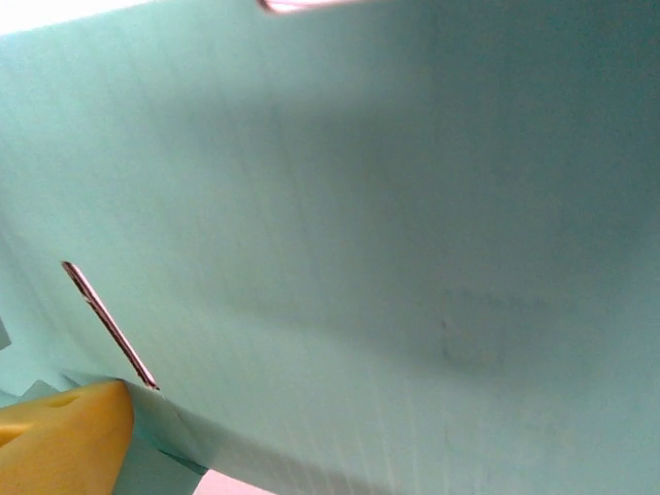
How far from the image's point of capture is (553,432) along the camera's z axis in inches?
2.03

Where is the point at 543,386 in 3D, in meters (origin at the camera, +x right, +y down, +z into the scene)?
(0.025, 0.017, 0.048)

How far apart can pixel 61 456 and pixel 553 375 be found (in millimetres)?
79

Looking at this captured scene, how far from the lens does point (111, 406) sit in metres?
0.09

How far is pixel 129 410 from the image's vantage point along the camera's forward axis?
9.2cm

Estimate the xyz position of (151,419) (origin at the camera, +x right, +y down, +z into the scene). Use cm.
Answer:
(-4.4, 4.2, 9.7)

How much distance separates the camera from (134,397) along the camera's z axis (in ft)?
0.31

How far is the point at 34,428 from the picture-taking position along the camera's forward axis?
0.222 feet

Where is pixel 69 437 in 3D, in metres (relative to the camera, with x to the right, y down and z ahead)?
(-0.047, 0.034, 0.072)

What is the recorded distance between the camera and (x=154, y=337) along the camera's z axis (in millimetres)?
75

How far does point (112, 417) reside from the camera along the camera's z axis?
85 mm

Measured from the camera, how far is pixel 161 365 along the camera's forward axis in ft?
0.26

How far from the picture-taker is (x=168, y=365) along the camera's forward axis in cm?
7.9
